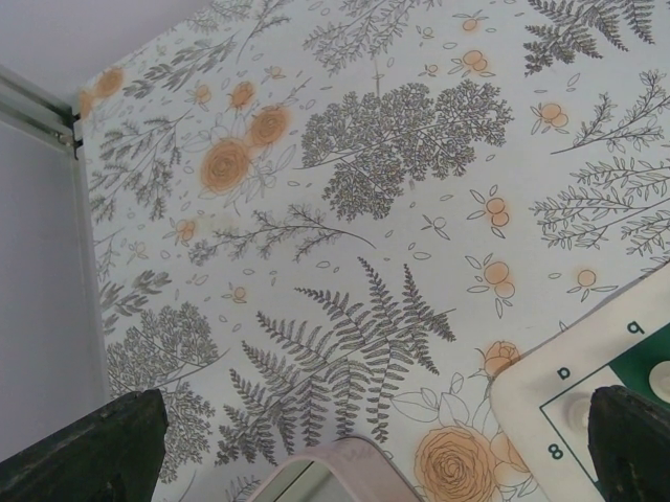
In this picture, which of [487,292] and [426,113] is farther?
[426,113]

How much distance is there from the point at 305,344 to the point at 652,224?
0.190 metres

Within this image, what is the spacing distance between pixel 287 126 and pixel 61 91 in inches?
10.05

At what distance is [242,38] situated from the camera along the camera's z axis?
346 millimetres

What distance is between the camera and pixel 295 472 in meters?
0.222

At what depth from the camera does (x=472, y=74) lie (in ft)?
0.864

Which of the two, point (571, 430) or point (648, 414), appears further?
point (571, 430)

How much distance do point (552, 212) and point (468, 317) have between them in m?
0.069

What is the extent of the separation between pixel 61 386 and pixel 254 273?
0.195 m

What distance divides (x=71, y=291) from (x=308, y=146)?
9.84 inches

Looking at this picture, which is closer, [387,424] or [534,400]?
[534,400]

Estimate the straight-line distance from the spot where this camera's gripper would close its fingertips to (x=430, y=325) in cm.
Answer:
14.8

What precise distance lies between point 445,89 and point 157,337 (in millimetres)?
242

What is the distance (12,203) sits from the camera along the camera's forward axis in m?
0.384

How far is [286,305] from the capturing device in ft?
0.898

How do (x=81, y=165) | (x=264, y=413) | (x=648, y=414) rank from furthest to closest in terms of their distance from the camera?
(x=81, y=165) > (x=264, y=413) > (x=648, y=414)

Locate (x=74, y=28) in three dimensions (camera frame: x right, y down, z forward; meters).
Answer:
(-0.209, -0.179, 0.376)

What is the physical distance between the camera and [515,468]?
20.4cm

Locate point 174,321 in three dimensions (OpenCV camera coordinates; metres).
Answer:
(-0.104, 0.046, 0.303)

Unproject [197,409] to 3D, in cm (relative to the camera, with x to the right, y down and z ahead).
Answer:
(-8.3, 9.6, 28.0)

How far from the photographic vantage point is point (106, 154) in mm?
372

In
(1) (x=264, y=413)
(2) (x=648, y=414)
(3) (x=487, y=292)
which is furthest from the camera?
(1) (x=264, y=413)

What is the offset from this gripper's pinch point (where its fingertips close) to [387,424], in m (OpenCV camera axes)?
(0.019, 0.055, 0.138)

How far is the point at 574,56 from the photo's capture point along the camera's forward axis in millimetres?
242

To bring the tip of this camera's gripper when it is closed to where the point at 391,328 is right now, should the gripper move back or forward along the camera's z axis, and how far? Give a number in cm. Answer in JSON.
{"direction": "forward", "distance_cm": 15.0}

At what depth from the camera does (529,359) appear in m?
0.213

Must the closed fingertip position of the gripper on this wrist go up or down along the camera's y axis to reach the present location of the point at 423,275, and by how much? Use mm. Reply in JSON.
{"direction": "up", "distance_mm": 21}
